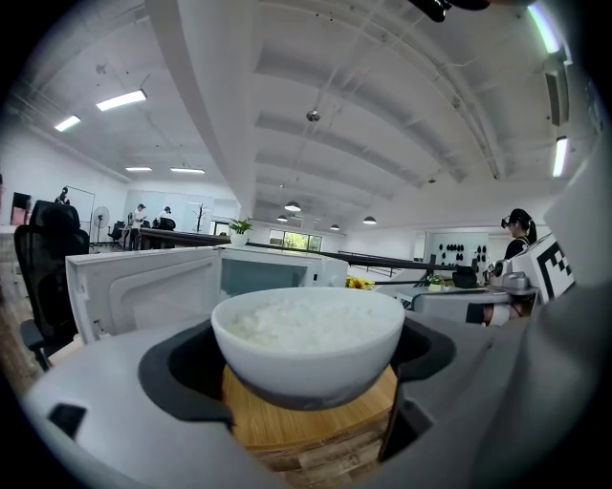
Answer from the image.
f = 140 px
How far is pixel (404,276) from me, looking through this camera? I need it in m. Answer: 3.534
Quick one: depth of pixel (389,237)? I need it in m. Answer: 5.421
I want to know how far pixel (302,305) is from the camera. I need it in m. Answer: 0.109
